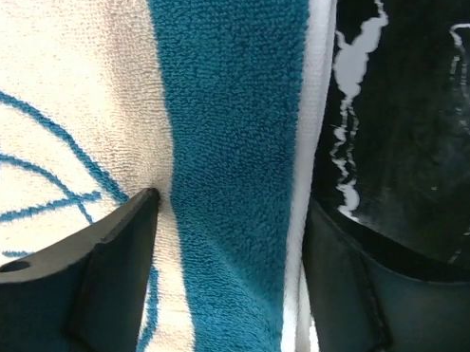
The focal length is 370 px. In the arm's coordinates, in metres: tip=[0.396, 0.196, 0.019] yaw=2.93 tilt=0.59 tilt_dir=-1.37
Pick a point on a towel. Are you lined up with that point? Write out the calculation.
Towel: pixel (106, 63)
Going straight down, the gripper lands at: (225, 198)
Gap right in the image ≈ -0.038 m
Gap up in the image ≈ 0.054 m
Image right, in the arm's axes = (cos(yaw), sin(yaw)) = (cos(2.93), sin(2.93)) = (-0.978, 0.210)
Image up, in the arm's axes = (-sin(yaw), cos(yaw)) = (-0.210, -0.978)
Move = gap right × image right + gap up × image up = -0.038 × (-0.978, 0.210) + 0.054 × (-0.210, -0.978) = (0.026, -0.061) m
New position = tip + move = (0.396, 0.196) + (0.026, -0.061) = (0.422, 0.135) m
Length of the move = √(0.026² + (-0.061)²) = 0.066 m
Lined up (within 0.02 m)? 0.066 ≥ 0.02, so no
